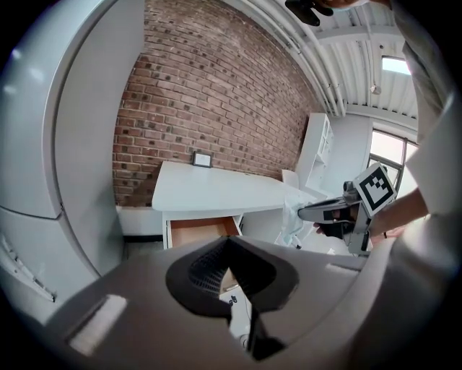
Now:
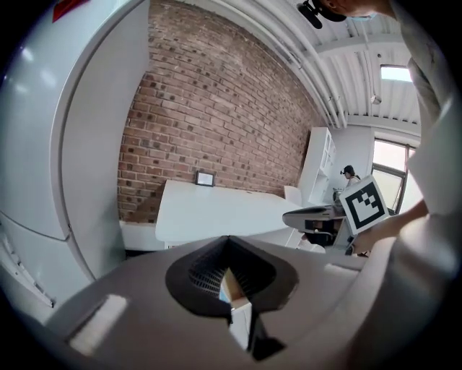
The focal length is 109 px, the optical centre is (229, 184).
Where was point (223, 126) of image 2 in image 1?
[220, 106]
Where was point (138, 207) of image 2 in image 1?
[134, 190]
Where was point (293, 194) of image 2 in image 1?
[291, 178]
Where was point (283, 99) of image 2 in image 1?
[281, 82]
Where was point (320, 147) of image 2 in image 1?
[318, 133]
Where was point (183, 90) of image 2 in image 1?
[179, 70]
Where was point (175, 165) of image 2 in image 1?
[172, 145]
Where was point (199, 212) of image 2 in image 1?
[198, 187]
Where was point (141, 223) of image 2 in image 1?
[138, 207]
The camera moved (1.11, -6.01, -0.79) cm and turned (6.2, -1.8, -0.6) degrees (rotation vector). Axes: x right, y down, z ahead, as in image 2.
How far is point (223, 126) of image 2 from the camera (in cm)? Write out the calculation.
Same point in image 1: (220, 106)
Lens distortion: too large to triangulate
Depth ≈ 84.3 cm
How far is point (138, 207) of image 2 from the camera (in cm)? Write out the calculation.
Same point in image 1: (134, 190)
Lens distortion: too large to triangulate
Depth ≈ 68.5 cm
